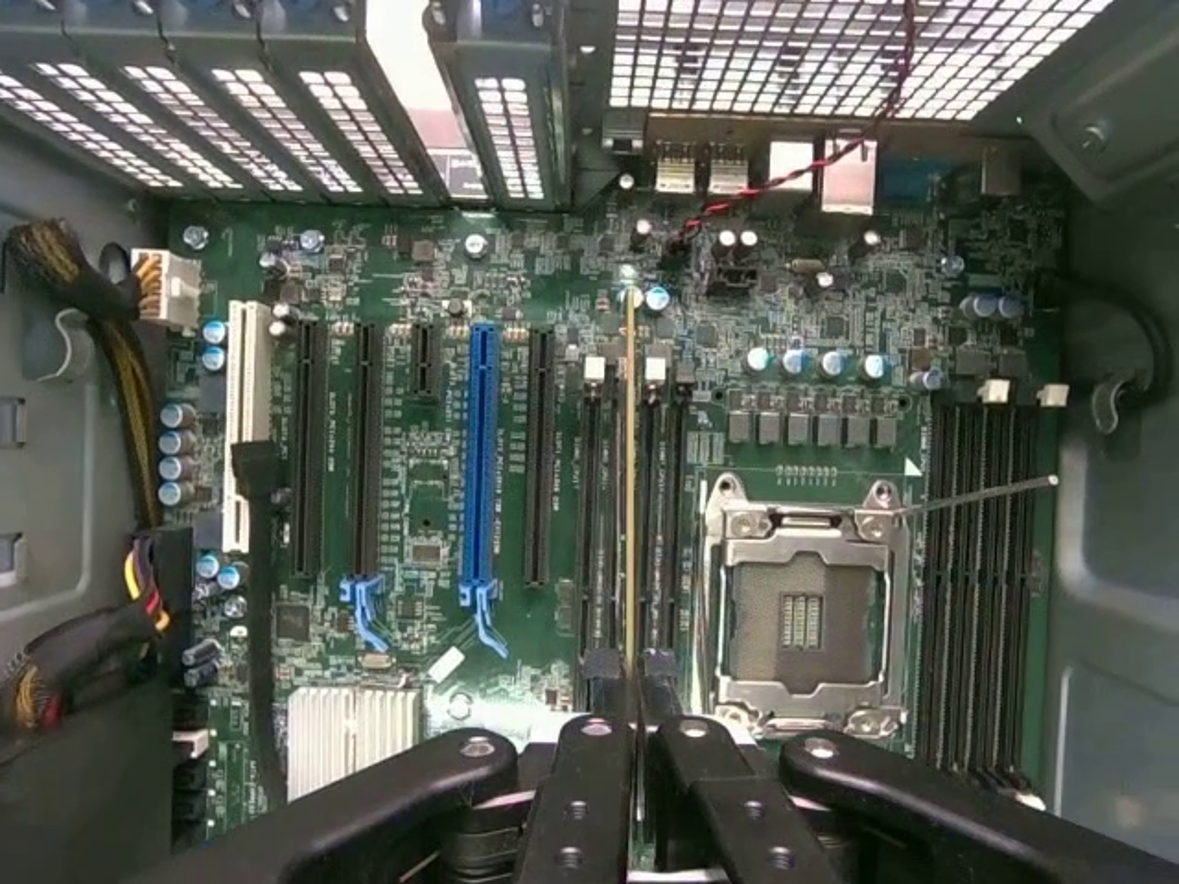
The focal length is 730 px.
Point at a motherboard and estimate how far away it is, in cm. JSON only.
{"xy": [571, 437], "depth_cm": 25.9}
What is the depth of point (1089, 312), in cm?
24.9
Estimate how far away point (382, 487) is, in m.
0.260
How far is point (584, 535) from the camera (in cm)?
25.8
